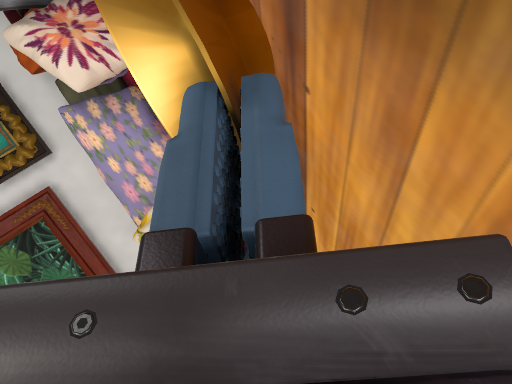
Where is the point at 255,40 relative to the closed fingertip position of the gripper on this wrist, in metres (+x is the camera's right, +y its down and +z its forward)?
(0.004, -0.031, 0.010)

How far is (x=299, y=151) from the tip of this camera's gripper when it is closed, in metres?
0.288

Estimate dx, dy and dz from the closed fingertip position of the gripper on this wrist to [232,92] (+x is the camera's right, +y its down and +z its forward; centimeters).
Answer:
(-0.2, -0.6, -1.9)

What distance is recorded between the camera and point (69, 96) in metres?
1.721

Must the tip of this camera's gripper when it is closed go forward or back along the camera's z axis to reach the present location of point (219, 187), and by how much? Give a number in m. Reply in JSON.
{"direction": "back", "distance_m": 0.035}

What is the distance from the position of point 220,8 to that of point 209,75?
0.052 metres

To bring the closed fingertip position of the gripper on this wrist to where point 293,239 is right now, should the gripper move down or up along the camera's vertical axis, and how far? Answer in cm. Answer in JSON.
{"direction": "down", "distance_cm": 2.9}

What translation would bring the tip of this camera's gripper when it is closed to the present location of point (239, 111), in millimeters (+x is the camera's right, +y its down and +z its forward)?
(0, -2, -16)

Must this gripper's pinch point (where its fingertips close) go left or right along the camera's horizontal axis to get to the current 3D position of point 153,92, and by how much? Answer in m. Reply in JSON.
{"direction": "left", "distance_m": 0.047}

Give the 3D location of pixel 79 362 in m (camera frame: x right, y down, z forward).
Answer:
(-0.027, 0.026, 0.063)

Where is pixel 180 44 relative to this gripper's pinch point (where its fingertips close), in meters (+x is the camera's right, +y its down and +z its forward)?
(-0.029, -0.044, 0.050)

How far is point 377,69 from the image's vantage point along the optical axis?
0.830ft

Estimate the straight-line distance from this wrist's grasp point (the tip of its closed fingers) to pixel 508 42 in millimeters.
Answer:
131

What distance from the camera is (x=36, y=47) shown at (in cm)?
117.8

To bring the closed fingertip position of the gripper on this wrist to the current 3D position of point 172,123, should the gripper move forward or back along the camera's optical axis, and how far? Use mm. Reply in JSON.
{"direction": "forward", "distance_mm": 78}

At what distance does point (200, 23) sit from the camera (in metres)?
0.105

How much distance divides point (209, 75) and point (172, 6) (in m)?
0.032

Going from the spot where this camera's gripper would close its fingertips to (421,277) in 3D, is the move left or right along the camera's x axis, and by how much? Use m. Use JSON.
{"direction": "right", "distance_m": 0.029}

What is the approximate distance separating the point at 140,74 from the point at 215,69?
0.114 meters

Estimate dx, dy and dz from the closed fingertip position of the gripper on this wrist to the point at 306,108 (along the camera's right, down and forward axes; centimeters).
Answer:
(4.7, -5.1, 22.2)
